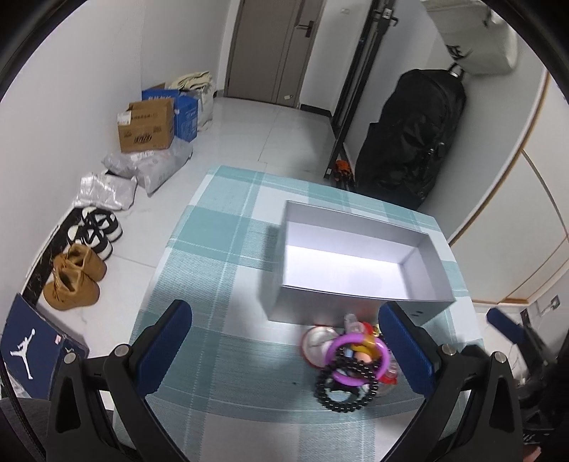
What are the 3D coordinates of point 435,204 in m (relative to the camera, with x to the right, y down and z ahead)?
(0.403, -0.100, 0.477)

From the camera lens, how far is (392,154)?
0.463m

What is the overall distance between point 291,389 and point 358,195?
0.319 m

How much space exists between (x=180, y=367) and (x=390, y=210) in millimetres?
384

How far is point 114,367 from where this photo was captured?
0.158ft

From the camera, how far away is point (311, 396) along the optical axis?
149mm

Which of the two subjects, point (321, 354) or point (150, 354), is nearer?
point (150, 354)

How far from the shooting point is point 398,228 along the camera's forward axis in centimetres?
22.6

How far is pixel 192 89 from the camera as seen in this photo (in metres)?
0.992

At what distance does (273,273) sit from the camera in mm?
224

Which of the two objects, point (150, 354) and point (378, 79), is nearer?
point (150, 354)

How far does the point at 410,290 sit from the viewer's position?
0.789 ft

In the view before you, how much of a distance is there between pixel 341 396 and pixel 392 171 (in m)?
0.511

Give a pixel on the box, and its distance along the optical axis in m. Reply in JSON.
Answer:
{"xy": [432, 281], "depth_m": 0.206}

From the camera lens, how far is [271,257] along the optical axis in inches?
9.35

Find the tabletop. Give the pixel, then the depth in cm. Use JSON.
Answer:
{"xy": [221, 249], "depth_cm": 22.9}

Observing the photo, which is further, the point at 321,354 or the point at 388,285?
the point at 388,285

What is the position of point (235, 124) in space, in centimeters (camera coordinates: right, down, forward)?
(-37.4, -92.1, 150.2)

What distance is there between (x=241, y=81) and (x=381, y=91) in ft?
5.757
